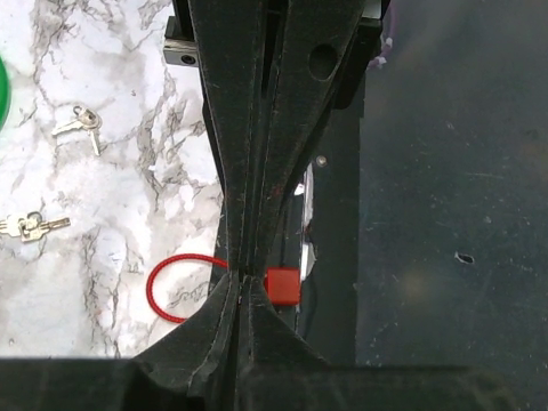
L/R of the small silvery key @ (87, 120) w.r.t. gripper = left
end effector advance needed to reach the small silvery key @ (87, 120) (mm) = 273
